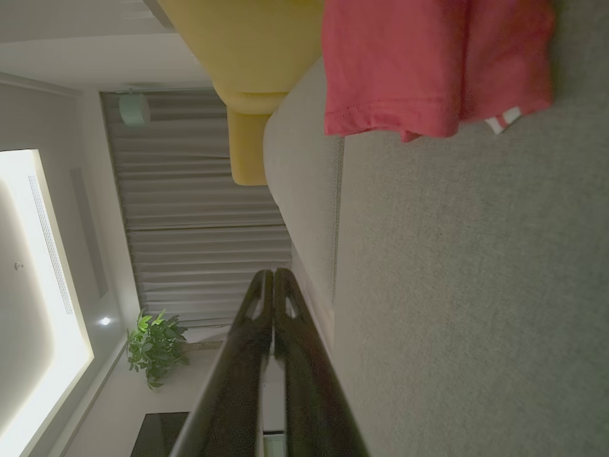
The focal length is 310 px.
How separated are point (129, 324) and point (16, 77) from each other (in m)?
3.052

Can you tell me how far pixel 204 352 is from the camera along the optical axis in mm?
3539

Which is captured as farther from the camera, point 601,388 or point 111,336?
point 111,336

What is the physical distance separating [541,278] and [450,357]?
74 mm

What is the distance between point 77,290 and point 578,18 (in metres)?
3.863

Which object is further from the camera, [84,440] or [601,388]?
[84,440]

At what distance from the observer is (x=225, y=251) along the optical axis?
12.780 ft

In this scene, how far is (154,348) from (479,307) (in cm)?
361.3

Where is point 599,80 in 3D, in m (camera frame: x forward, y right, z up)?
(0.112, 0.097, 0.049)

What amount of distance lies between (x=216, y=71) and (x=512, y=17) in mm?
1059

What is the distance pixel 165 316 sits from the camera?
374.0 cm

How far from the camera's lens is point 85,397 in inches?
110.75

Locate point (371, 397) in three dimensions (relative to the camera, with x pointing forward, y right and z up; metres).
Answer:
(0.289, 0.063, -0.158)

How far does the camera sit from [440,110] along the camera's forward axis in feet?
0.483

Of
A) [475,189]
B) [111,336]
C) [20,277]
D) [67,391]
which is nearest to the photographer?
[475,189]

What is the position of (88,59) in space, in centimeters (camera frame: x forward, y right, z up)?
(190.0, -136.9, 107.7)

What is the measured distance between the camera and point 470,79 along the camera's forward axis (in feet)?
0.463

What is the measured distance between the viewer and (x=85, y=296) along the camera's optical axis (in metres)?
3.130

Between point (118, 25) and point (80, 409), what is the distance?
3225 mm

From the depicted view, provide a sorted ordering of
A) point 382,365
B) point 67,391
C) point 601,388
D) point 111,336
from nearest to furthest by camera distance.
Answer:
1. point 601,388
2. point 382,365
3. point 67,391
4. point 111,336

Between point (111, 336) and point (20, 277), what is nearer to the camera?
point (20, 277)

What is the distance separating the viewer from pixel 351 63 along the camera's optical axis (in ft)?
0.674

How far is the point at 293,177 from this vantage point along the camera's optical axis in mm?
922
